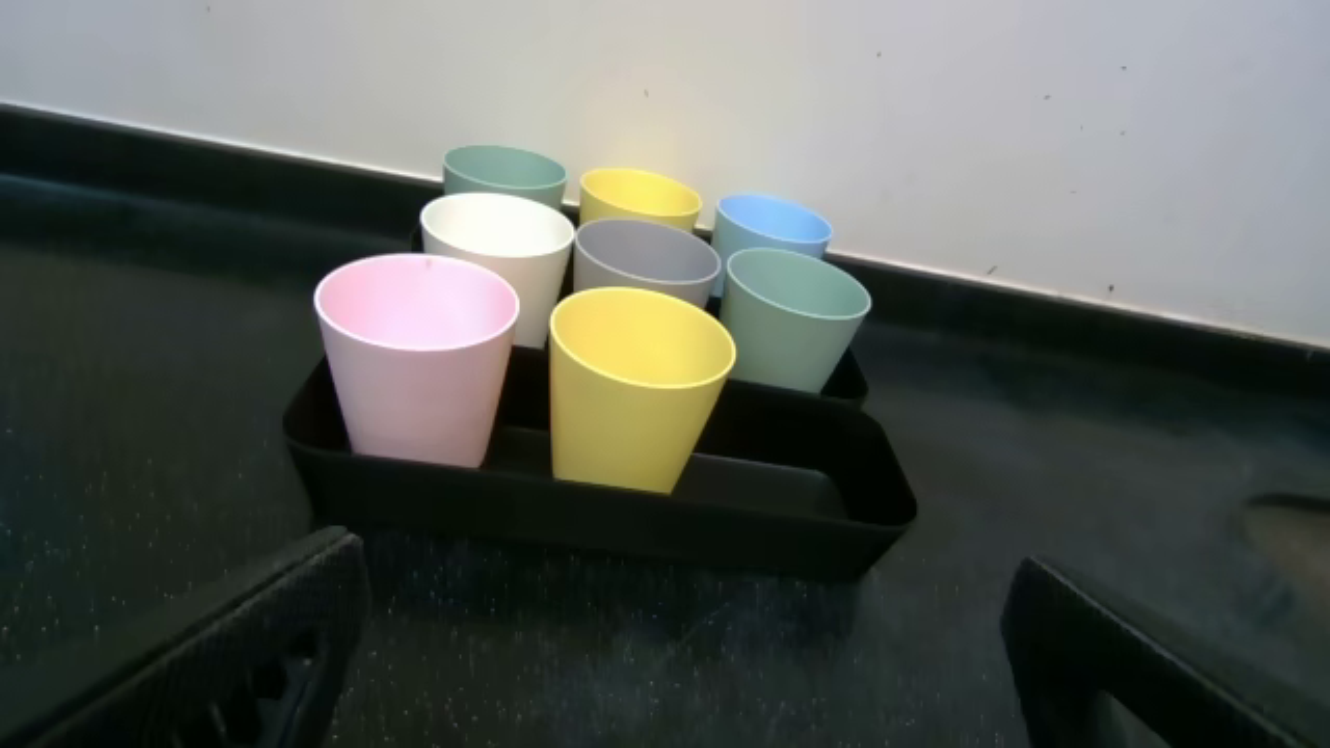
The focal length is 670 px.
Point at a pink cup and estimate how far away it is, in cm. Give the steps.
Location: (418, 310)
Edge pixels: (397, 458), (422, 256)
Span in pixels = sqrt((422 - 397)^2 + (458 - 256)^2) = 204 px
Actual span: about 8.9 cm
Depth = focal length * actual span / span in pixels = 670 * 8.9 / 204 = 29.2 cm
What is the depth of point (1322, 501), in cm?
46.1
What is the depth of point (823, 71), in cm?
45.3
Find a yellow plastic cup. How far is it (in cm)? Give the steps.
Location: (639, 345)
Edge pixels: (623, 487), (649, 291)
Span in pixels = sqrt((649 - 623)^2 + (487 - 291)^2) = 198 px
Actual span: about 9.0 cm
Depth = focal length * actual span / span in pixels = 670 * 9.0 / 198 = 30.5 cm
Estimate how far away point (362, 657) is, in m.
0.23
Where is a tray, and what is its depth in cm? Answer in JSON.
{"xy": [759, 485], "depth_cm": 34.6}
